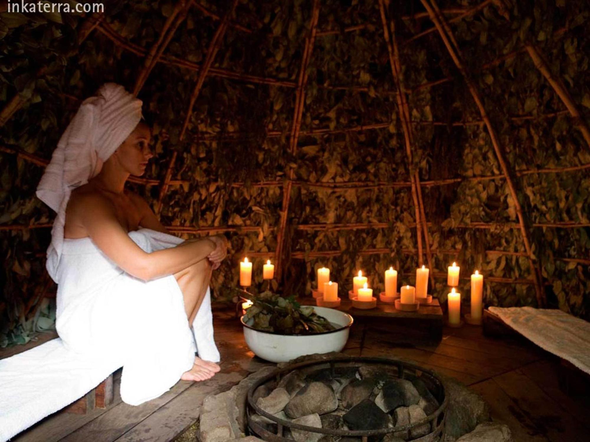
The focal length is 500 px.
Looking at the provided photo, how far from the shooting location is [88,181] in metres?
2.11

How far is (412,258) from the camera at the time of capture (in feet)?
12.1

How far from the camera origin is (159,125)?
3.21 meters

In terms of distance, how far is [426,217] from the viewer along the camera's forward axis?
11.8 feet

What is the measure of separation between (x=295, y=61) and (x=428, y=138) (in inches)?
41.4

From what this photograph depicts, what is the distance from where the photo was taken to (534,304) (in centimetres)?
324

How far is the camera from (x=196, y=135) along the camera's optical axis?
3424 millimetres

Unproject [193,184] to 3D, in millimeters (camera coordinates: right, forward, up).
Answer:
(-703, 3480, 258)

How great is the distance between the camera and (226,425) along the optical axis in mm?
1491

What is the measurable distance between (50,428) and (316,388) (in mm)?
895

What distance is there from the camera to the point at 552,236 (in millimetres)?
3117

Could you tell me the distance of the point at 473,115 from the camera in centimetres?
330

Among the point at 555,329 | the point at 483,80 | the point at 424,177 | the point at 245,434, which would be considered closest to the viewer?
the point at 245,434

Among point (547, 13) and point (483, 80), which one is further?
point (483, 80)

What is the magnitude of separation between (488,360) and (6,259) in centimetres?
237

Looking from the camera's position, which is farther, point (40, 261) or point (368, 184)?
point (368, 184)

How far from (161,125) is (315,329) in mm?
1733

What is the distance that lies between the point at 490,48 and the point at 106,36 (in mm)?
2166

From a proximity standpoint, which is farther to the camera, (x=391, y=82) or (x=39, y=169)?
(x=391, y=82)

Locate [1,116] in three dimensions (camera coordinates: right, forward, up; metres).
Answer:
(-1.19, 2.03, 0.42)

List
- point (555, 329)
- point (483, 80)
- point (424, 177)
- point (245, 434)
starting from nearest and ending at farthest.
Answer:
point (245, 434) < point (555, 329) < point (483, 80) < point (424, 177)

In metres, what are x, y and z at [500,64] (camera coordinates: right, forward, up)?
(1.23, 3.01, 0.94)

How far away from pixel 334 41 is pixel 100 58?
149 cm
